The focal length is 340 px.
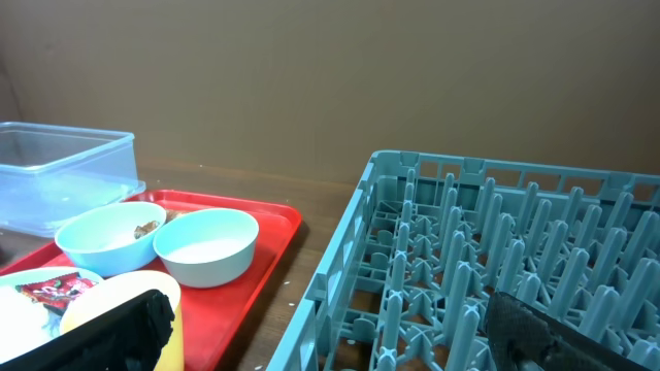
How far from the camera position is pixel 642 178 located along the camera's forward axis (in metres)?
0.431

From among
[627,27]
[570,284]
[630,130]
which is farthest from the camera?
[630,130]

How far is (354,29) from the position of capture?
540mm

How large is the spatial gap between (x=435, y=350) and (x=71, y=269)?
39.3 cm

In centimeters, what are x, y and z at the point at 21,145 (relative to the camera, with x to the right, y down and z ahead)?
(-59.9, -7.6, 65.0)

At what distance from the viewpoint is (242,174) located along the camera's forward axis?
690mm

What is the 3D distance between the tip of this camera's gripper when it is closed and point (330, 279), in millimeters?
184

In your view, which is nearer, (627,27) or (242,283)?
(242,283)

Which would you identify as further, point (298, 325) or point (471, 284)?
point (471, 284)

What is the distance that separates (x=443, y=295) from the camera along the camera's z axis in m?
0.350

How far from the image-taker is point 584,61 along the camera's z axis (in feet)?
1.539

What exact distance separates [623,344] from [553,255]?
0.300ft

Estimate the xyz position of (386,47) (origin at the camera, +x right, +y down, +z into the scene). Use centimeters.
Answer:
(9.6, -22.1, 53.8)

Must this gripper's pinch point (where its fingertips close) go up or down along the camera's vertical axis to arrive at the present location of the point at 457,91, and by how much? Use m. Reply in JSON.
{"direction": "up", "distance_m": 0.185}

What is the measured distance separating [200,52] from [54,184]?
1.108ft

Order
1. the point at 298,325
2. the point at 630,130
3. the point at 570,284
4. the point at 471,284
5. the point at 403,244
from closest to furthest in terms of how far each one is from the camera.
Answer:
1. the point at 298,325
2. the point at 570,284
3. the point at 471,284
4. the point at 403,244
5. the point at 630,130

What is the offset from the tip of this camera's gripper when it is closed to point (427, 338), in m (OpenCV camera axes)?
(0.085, 0.095, 0.186)

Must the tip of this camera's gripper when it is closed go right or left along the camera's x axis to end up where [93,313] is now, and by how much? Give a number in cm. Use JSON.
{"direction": "left", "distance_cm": 17.2}

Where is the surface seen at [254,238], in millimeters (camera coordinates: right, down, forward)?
(-83, 62, 384)

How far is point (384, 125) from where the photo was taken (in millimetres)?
589

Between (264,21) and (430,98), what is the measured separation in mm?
314

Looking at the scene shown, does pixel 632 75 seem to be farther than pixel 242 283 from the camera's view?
Yes

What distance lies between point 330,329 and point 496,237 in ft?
0.725

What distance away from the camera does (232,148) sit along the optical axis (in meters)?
0.699

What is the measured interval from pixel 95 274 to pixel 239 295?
0.522 feet

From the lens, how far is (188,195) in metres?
0.564

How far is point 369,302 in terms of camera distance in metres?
0.360
